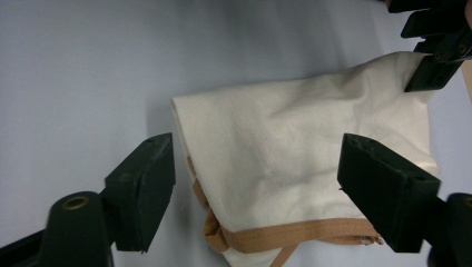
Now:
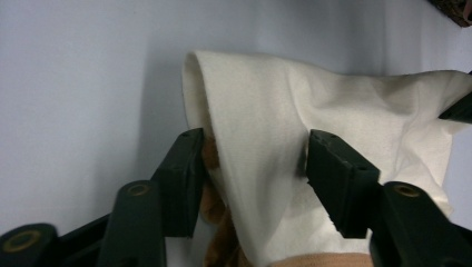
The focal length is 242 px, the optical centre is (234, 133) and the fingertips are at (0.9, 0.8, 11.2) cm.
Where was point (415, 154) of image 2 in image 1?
[390, 128]
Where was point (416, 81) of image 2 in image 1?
[365, 69]
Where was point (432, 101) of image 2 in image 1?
[387, 81]
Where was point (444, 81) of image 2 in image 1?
[391, 63]
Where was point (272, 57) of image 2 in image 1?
[227, 88]
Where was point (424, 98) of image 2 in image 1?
[376, 80]
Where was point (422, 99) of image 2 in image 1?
[373, 82]
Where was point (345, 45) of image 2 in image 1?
[298, 53]
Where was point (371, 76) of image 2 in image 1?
[327, 73]
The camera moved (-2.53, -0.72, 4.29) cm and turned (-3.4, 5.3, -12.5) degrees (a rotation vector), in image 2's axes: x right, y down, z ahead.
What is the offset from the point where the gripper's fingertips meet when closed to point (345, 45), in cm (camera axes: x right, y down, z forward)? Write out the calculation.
Same point in image 1: (298, 53)
Lens distortion: small
Corrected for the turn = (298, 53) rotated by (3.4, -5.3, 12.5) degrees = (293, 52)
Shift in x = 293 - 345 = -52 px
Pixels from centre = 293 - 234 = 59 px
Depth = (focal length × move right - pixels from centre × move ahead) / shift = (242 × (-2.53) - 59 × 4.29) / (-52) = (-612.26 - 253.11) / (-52) = -865.37 / (-52) = 16.6 cm
Right of the camera = (x - centre x) × depth / focal length = (345 - 234) × 16.6 / 242 = 7.6 cm
Down from the camera = (y - centre y) × depth / focal length = (45 - 133) × 16.6 / 242 = -6.0 cm
Offset = (right, down, depth) - fingertips = (7.6, -6.0, 16.6) - (0.9, 0.8, 11.2) = (6.7, -6.8, 5.4) cm
If I closed now, would that point be between the fingertips? no
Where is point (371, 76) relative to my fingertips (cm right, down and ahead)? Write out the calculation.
Same point in image 1: (327, 73)
Lens distortion: small
Corrected for the turn = (327, 73) rotated by (3.4, -5.3, 12.5) degrees = (315, 79)
Shift in x = 315 - 371 = -56 px
Pixels from centre = 315 - 234 = 81 px
Depth = (focal length × move right - pixels from centre × move ahead) / shift = (242 × (-2.53) - 81 × 4.29) / (-56) = (-612.26 - 347.49) / (-56) = -959.75 / (-56) = 17.1 cm
Right of the camera = (x - centre x) × depth / focal length = (371 - 234) × 17.1 / 242 = 9.7 cm
Down from the camera = (y - centre y) × depth / focal length = (76 - 133) × 17.1 / 242 = -4.0 cm
Offset = (right, down, depth) - fingertips = (9.7, -4.0, 17.1) - (0.9, 0.8, 11.2) = (8.8, -4.8, 5.9) cm
If I closed now, would that point be between the fingertips? no
